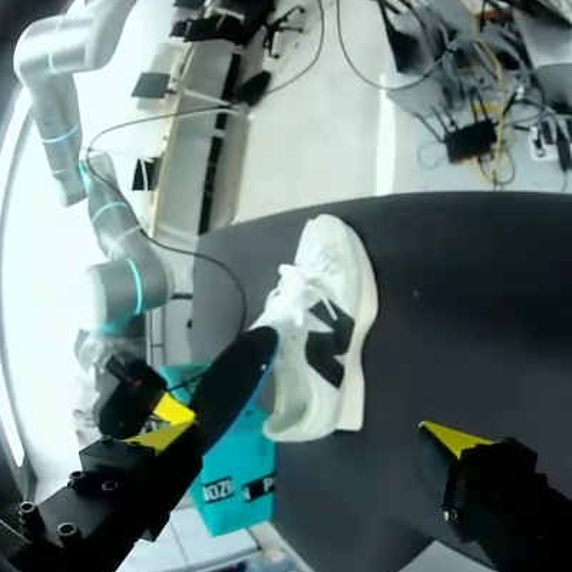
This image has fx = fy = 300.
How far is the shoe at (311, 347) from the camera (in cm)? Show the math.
Real span ≈ 28.1 cm
Endpoints: (299, 441), (329, 215)
Span in the image = √((329 − 299)² + (441 − 215)²) = 228 px
Depth = focal length × real span / span in the image = 300 × 28.1 / 228 = 37.0 cm
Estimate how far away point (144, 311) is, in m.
0.472
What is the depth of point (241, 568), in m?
2.137
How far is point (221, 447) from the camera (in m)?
0.496
